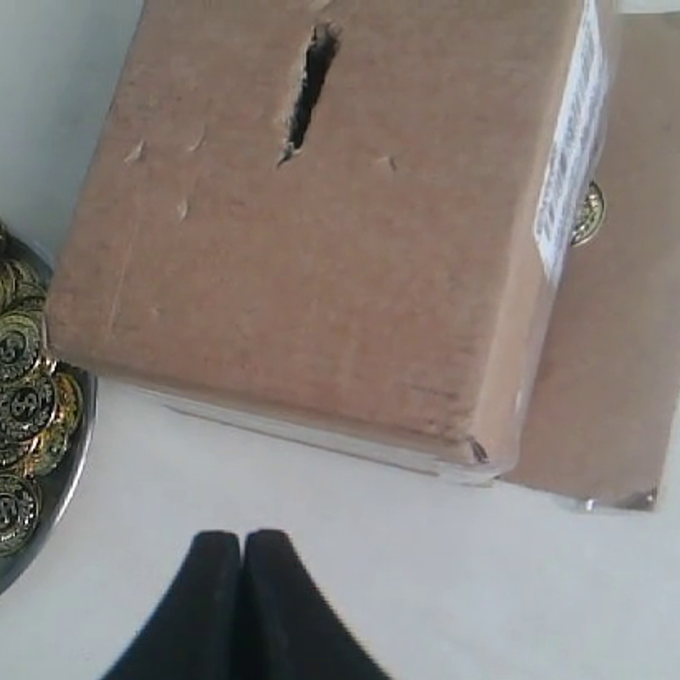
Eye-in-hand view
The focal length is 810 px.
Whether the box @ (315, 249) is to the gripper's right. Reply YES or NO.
YES.
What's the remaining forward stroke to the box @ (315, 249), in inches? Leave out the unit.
4.7
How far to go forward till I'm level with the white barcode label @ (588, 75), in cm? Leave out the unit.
15.3
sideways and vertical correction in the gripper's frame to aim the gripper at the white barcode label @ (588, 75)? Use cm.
10.2 to the right, then 6.9 up
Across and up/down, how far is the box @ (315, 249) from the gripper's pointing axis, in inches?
0.8 to the right, then 1.0 up
